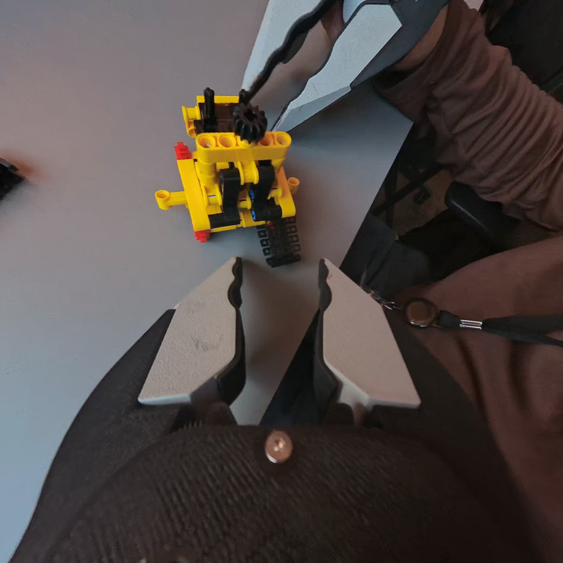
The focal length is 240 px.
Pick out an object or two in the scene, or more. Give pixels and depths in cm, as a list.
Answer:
- black gear (250,122): 10.2 cm
- grey table (91,274): 12.9 cm
- black lanyard (502,329): 20.1 cm

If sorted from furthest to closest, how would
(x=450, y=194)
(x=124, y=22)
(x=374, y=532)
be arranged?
(x=450, y=194), (x=124, y=22), (x=374, y=532)

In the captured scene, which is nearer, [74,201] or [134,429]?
[134,429]

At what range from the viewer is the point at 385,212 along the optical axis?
3.577 ft

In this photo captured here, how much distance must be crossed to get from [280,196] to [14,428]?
17.0cm

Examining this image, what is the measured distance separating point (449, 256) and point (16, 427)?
92.7cm

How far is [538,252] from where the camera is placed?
24.1cm

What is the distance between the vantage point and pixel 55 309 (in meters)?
0.121

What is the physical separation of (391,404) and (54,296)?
159mm

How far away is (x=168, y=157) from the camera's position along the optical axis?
6.23 inches

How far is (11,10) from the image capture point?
147 millimetres

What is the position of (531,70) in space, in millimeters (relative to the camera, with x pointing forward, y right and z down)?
(657, 696, -587)

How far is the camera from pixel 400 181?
45.21 inches

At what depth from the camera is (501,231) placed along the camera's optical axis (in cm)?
33.9

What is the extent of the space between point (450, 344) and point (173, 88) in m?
0.323

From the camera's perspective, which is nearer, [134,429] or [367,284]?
[134,429]

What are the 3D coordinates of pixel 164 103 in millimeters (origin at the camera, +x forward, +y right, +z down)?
(166, -83, -125)

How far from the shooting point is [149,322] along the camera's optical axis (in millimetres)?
133
